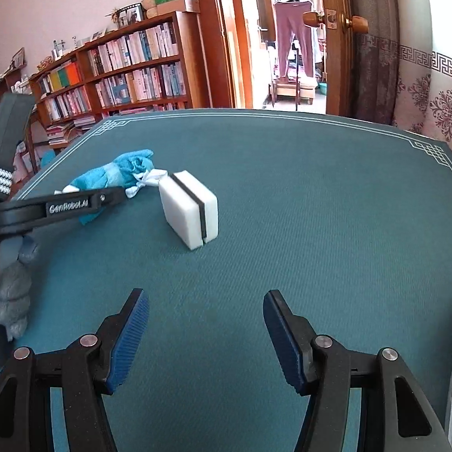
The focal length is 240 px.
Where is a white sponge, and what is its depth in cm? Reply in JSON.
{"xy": [190, 208], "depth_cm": 17.2}
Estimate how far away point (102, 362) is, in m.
0.068
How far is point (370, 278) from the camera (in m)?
0.152
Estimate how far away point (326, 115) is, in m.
0.357
